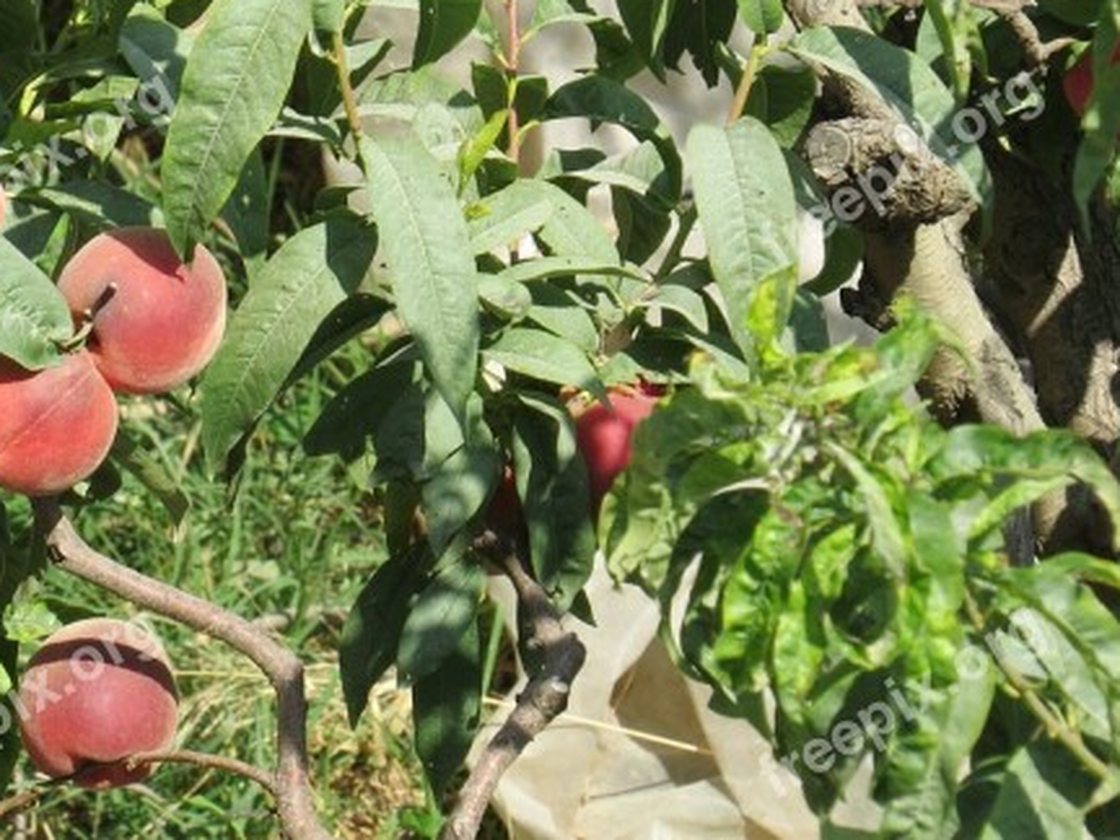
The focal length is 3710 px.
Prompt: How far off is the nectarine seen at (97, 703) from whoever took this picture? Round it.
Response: 1.6 m

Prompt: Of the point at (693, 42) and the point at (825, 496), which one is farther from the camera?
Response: the point at (693, 42)

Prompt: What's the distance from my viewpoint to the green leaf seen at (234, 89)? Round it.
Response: 1.4 m

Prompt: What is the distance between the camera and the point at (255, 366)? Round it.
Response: 1.4 m

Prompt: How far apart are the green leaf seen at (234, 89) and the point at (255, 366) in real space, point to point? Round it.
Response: 0.1 m

